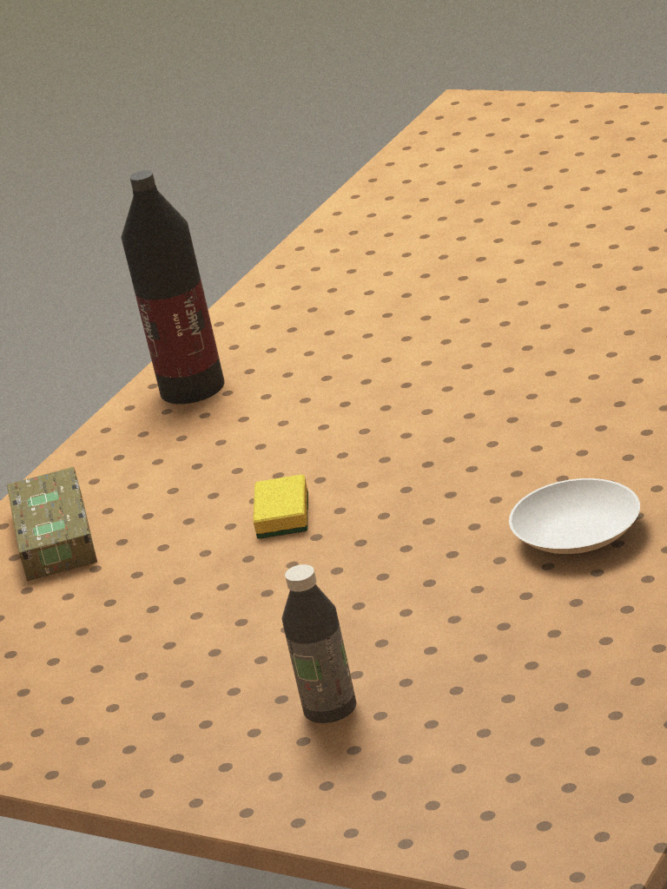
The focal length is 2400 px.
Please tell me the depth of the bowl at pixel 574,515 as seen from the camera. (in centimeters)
274 cm

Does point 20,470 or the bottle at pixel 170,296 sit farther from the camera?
point 20,470

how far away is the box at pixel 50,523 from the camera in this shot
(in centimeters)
287 cm

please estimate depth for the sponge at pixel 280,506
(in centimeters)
284 cm

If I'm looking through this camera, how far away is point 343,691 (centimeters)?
247 cm

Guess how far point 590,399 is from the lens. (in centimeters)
298 cm

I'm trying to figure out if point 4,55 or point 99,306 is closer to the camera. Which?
point 99,306

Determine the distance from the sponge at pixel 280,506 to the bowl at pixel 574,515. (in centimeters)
35 cm

